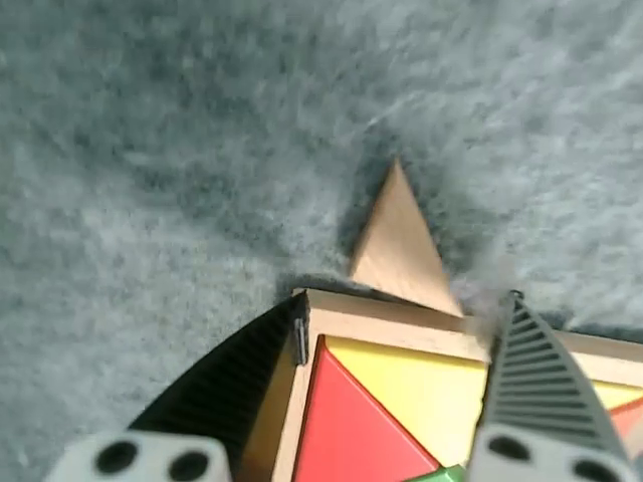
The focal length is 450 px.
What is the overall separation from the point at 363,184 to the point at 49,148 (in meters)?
0.086

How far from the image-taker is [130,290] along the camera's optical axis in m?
0.145

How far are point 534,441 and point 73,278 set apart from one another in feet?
0.441

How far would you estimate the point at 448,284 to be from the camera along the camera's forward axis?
0.458 ft

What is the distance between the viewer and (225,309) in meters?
0.147

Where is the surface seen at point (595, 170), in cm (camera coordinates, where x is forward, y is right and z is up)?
(12.2, 7.4, 2.0)

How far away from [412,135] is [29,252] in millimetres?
120

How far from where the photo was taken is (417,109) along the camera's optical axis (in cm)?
11.7

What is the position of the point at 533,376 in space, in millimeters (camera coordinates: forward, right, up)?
(91, 43, -26)

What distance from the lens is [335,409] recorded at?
0.496ft

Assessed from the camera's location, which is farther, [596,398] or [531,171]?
[531,171]

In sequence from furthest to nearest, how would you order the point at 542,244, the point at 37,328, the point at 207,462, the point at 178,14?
1. the point at 37,328
2. the point at 542,244
3. the point at 178,14
4. the point at 207,462

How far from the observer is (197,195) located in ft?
0.424

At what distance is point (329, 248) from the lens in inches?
5.34

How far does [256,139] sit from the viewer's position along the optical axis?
12.2cm

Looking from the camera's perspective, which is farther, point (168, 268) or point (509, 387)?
point (168, 268)

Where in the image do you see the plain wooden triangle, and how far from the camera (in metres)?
(398, 246), 0.128 metres
